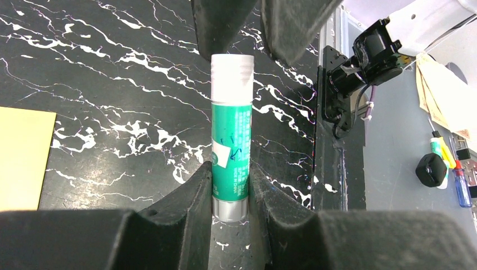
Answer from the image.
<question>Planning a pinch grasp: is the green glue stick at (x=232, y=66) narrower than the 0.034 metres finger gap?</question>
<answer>Yes.</answer>
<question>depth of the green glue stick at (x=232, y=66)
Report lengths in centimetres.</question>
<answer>Approx. 10.3 centimetres.</answer>
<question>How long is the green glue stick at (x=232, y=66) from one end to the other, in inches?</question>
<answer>Approx. 3.1 inches.</answer>
